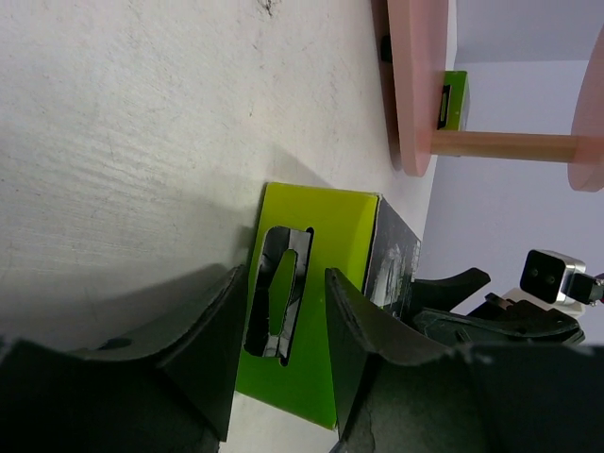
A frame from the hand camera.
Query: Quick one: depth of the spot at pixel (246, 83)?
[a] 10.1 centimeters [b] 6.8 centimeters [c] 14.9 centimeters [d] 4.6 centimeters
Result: c
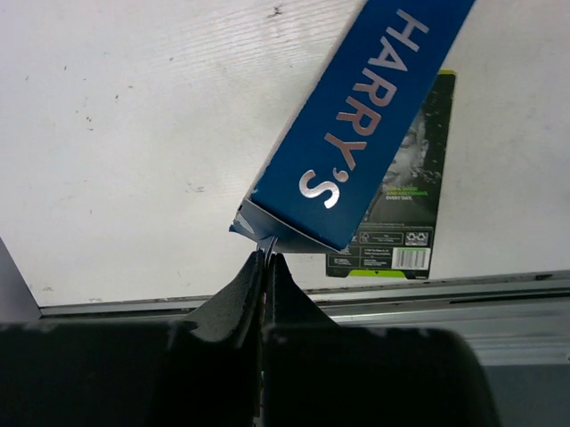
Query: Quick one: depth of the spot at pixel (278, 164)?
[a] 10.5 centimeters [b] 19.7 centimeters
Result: a
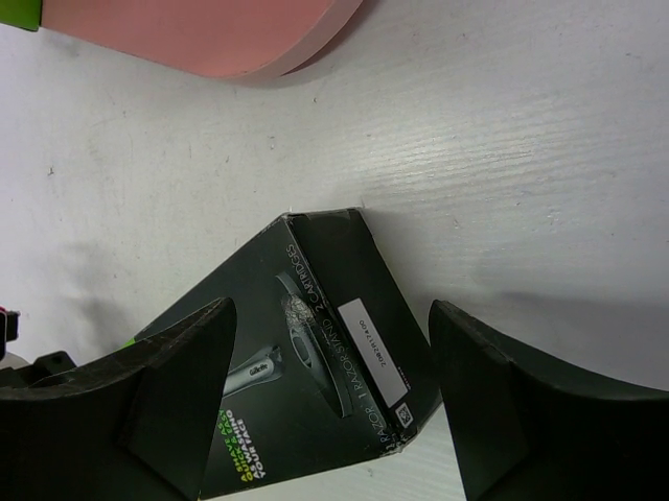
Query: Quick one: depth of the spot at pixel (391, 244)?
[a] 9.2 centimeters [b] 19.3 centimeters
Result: b
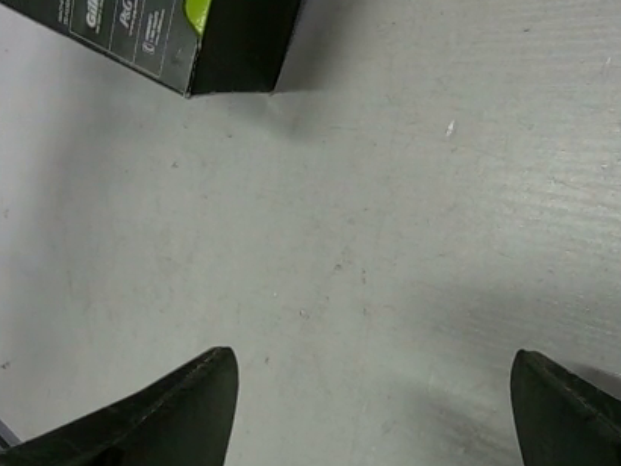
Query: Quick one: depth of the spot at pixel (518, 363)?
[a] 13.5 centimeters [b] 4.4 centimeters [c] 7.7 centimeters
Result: a
